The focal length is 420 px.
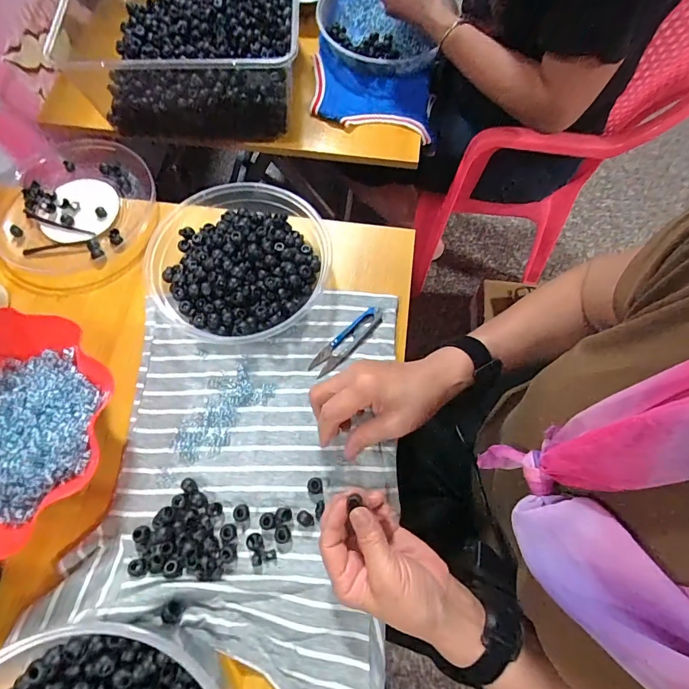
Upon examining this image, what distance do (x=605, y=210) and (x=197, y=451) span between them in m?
1.304

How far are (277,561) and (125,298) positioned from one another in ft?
1.122

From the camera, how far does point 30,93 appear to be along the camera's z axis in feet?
2.102

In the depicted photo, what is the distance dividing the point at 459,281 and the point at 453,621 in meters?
0.901

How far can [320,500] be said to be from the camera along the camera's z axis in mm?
405

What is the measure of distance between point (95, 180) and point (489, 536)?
648mm

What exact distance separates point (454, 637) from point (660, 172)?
149.3cm

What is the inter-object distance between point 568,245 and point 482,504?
961 mm

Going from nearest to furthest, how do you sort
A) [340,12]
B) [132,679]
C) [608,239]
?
[132,679]
[340,12]
[608,239]

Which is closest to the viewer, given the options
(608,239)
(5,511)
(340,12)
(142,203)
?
(5,511)

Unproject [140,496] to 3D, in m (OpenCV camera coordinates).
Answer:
(-0.199, 0.148, 0.406)

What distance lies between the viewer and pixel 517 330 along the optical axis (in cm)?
41.0

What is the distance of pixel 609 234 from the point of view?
118.0cm

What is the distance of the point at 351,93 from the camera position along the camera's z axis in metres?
0.671

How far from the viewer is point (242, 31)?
57.1 cm

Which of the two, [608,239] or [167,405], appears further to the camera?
[608,239]

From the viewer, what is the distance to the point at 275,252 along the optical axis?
0.475 metres

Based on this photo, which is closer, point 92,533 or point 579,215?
point 92,533

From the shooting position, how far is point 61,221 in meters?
0.519

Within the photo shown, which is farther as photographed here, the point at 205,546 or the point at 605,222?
the point at 605,222

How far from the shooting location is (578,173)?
2.572 ft

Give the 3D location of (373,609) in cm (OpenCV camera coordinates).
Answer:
(2.3, 20.6, 32.5)

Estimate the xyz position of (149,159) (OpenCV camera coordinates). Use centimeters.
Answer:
(-52.7, -50.2, 112.9)
